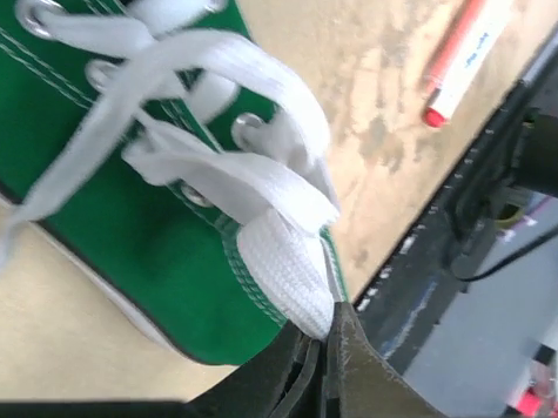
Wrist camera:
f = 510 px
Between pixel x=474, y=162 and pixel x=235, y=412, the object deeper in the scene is pixel x=474, y=162.
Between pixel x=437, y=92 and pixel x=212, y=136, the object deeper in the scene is pixel x=437, y=92.
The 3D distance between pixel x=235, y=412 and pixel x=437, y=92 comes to 26.8cm.
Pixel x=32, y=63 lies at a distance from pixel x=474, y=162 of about 31.4cm.
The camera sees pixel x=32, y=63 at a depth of 12.2cm.
